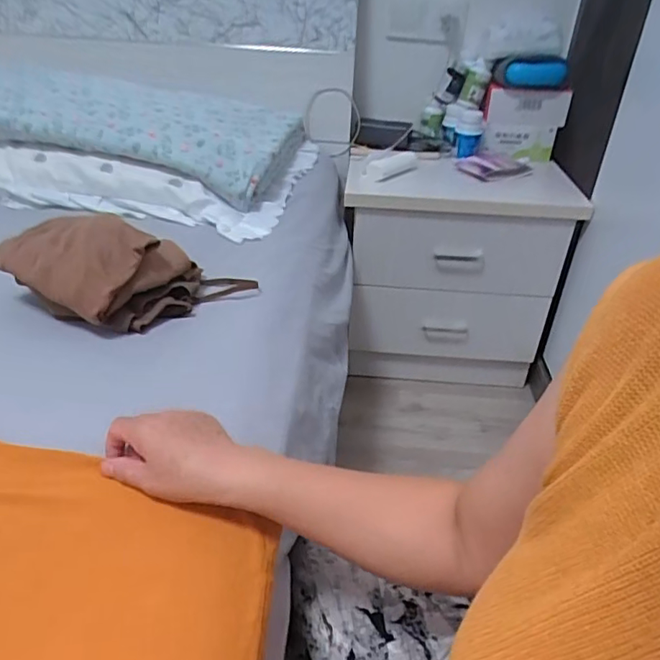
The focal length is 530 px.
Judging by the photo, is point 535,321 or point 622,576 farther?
point 535,321

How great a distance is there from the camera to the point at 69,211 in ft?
2.991

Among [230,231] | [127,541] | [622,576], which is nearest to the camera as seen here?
[622,576]

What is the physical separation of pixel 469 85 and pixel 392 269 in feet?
1.528

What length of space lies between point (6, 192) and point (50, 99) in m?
0.175

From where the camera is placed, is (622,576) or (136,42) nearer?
(622,576)

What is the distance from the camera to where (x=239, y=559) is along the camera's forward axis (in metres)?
0.424

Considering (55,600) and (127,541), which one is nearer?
(55,600)

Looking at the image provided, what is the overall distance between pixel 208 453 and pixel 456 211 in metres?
0.805

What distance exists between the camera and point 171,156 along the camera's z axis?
90.2 centimetres

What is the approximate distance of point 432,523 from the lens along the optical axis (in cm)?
39.7

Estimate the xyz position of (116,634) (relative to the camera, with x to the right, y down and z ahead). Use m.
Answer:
(-0.144, 0.205, 0.360)

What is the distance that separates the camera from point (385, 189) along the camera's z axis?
110.2cm

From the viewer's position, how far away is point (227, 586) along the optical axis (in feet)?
1.321

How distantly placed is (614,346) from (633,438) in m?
0.044

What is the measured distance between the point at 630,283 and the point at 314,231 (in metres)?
0.733

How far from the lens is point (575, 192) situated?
4.186 ft

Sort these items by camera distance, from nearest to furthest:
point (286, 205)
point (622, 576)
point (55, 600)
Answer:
point (622, 576), point (55, 600), point (286, 205)

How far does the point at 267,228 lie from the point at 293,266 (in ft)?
0.372

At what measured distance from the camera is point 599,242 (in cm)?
106.7

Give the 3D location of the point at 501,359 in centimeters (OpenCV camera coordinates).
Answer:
(40.7, 6.9, 126.8)

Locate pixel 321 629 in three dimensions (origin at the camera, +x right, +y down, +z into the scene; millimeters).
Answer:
(-8, 291, 518)

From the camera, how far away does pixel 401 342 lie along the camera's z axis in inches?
49.07
